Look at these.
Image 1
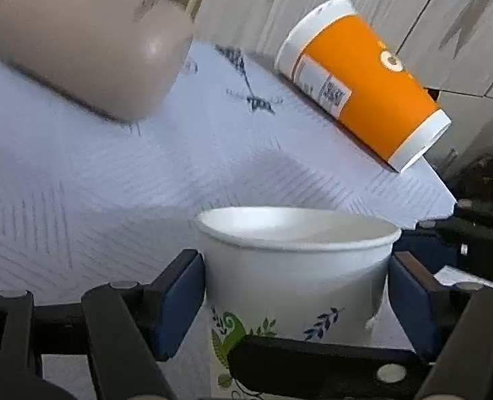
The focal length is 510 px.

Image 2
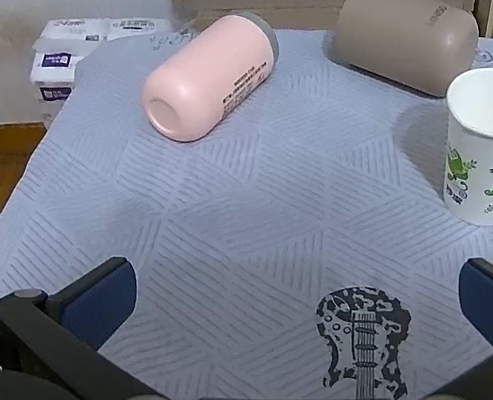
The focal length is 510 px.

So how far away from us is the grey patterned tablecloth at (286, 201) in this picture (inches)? About 12.7 inches
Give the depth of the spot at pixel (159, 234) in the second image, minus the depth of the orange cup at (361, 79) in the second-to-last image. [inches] -2.1 inches
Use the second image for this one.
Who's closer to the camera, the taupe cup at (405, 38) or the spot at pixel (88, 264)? The spot at pixel (88, 264)
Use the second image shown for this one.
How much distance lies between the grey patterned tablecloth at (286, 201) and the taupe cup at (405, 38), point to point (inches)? About 6.3 inches
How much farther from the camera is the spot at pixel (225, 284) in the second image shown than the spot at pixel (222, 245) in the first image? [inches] 5.9 inches
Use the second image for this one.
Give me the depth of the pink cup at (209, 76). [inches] About 13.6 inches
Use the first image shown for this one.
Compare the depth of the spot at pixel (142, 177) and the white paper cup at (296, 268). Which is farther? The spot at pixel (142, 177)
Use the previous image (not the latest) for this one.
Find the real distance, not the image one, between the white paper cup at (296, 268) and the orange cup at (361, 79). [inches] About 10.7 inches
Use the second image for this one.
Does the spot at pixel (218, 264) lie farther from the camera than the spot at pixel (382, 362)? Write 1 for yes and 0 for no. 1
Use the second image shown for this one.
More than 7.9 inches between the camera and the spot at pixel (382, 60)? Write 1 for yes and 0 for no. 1
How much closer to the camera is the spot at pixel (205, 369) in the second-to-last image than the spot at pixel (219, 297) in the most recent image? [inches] 2.7 inches
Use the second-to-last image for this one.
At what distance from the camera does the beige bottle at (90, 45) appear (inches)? About 9.8 inches
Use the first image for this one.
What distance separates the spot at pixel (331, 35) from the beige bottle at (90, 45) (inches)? About 7.7 inches
